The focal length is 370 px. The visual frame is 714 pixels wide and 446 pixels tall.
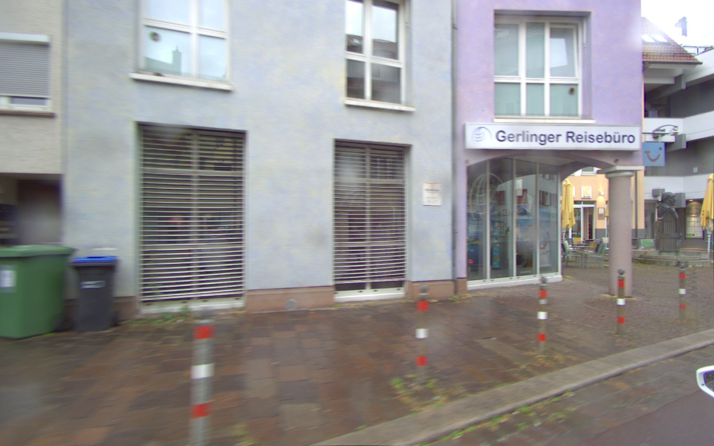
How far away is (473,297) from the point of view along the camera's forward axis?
320 inches

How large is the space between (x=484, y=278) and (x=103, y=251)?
7292 millimetres

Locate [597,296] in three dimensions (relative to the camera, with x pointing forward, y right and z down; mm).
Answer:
(7507, 4872, 1387)

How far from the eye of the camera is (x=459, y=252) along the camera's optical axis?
7482 mm

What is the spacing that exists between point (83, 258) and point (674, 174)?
29.9 m

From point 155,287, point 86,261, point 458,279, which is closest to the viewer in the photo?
point 86,261

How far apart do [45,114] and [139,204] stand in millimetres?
3446

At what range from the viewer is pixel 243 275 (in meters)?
5.92

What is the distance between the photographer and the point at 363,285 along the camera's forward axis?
6856 millimetres

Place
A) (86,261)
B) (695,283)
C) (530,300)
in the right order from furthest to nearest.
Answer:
(695,283) > (530,300) > (86,261)

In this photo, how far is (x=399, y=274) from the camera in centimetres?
706

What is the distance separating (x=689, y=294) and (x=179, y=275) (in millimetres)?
10178

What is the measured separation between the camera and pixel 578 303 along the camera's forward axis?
685 cm

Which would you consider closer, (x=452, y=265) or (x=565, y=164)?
(x=452, y=265)

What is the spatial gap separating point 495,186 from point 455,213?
496 centimetres

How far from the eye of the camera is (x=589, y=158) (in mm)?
7702

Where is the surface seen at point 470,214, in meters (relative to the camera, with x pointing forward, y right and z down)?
(8.76, 2.66, -0.26)

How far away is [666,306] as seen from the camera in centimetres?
658

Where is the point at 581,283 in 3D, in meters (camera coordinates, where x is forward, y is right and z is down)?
(8.92, 5.41, 1.35)

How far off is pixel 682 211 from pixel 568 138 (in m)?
23.8

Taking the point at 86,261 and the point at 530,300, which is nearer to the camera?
the point at 86,261

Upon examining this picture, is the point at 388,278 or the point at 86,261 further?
the point at 388,278

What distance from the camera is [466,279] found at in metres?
8.09
